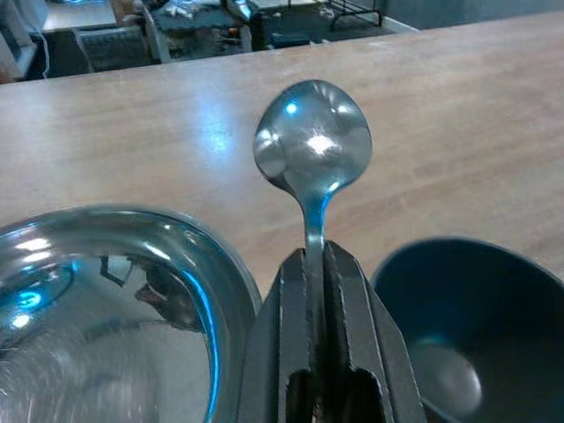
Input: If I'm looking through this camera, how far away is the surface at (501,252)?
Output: 7.2 inches.
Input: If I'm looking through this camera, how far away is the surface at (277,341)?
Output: 2.8 inches.
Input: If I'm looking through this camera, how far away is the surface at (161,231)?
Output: 7.6 inches.
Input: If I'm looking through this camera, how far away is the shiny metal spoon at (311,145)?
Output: 5.1 inches.
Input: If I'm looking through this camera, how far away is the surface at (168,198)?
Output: 12.2 inches.
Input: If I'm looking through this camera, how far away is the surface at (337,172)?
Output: 4.9 inches.
